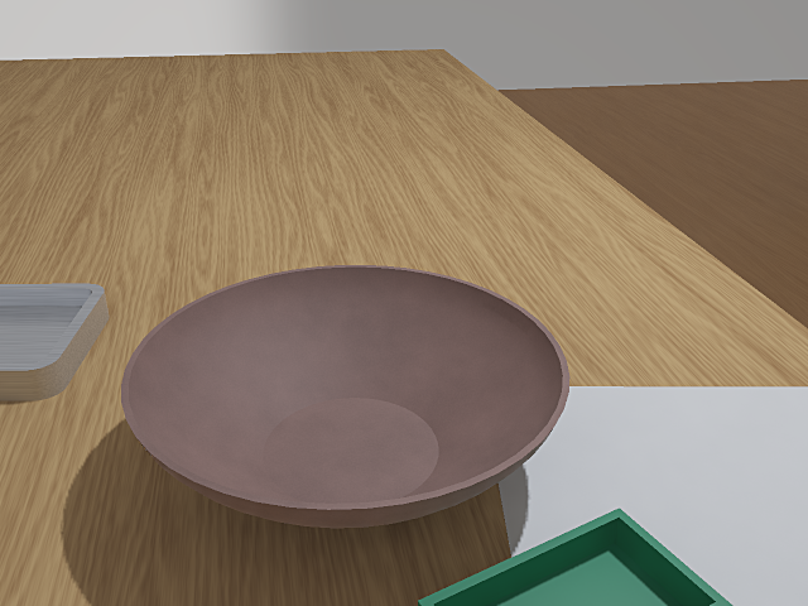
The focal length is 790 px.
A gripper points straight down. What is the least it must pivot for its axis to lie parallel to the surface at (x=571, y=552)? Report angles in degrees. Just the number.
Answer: 0
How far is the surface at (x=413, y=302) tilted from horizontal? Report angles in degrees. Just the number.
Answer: 52
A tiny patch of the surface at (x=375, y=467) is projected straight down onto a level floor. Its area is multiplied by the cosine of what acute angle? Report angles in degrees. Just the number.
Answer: 0
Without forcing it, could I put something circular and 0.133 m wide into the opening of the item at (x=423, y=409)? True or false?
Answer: true
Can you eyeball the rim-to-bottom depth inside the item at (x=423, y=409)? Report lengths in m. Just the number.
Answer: 0.055
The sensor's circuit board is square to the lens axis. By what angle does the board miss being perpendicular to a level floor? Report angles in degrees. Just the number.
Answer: 28
